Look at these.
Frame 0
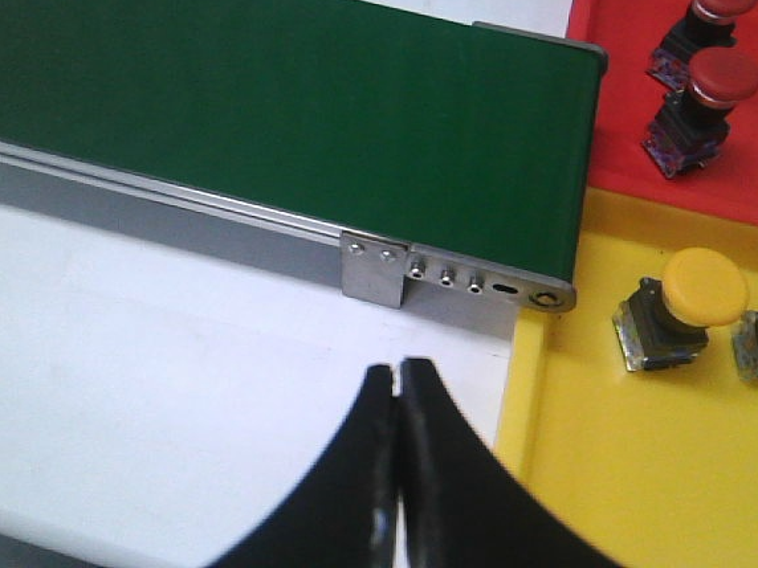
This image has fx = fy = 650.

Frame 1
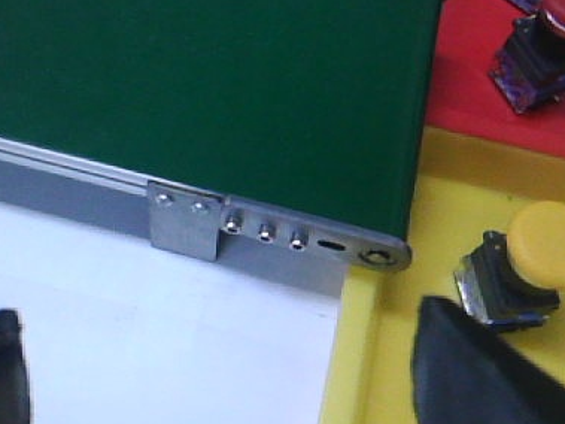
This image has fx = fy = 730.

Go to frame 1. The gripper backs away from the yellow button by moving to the left.
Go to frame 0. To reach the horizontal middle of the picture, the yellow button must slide left.
